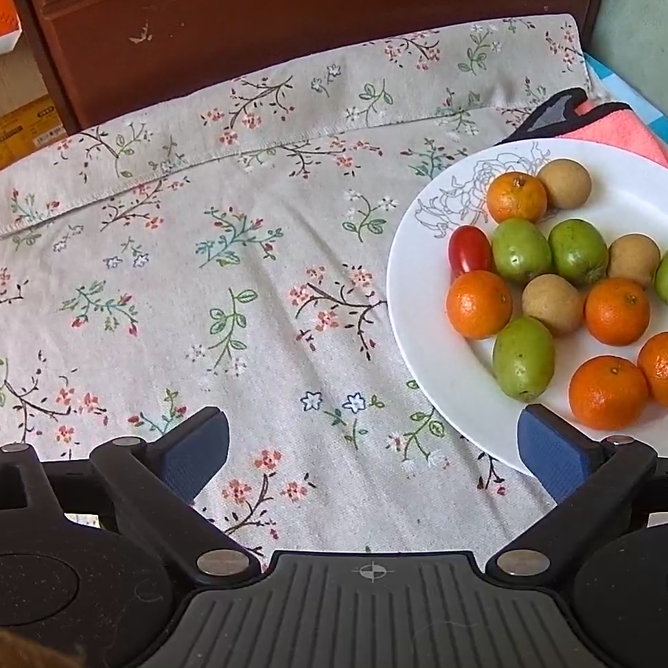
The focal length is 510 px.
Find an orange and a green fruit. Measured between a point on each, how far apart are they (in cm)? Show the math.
Orange: at (608, 390), depth ≈ 18.5 cm
Green fruit: at (524, 343), depth ≈ 19.9 cm
Difference across the image ≈ 3.7 cm
Depth difference = 19.9 - 18.5 = 1.4 cm
Distance = √(difference across the image² + depth difference²) = √(3.7² + 1.4²) = 4.0 cm
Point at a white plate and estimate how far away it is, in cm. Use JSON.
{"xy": [635, 194], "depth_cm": 26.8}
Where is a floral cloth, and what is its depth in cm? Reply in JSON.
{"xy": [196, 250], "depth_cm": 26.4}
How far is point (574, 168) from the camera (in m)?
0.252
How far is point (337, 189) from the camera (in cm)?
29.2
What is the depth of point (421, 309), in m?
0.234
